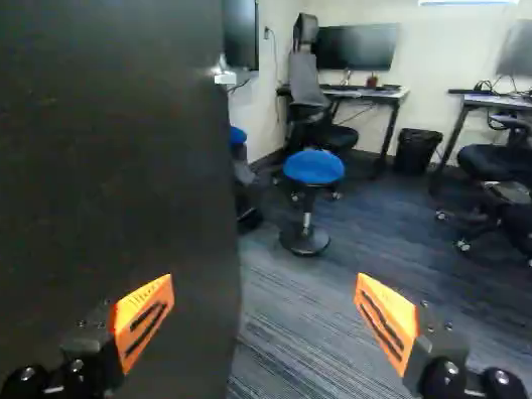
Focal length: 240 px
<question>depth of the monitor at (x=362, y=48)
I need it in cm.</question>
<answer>About 229.4 cm.</answer>
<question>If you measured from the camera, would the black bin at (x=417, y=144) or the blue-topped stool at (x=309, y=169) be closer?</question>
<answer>The blue-topped stool.</answer>
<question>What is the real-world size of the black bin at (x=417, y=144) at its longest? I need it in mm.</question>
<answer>About 437 mm.</answer>
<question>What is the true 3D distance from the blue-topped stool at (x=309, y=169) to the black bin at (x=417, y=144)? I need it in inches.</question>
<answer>About 67.8 in.</answer>
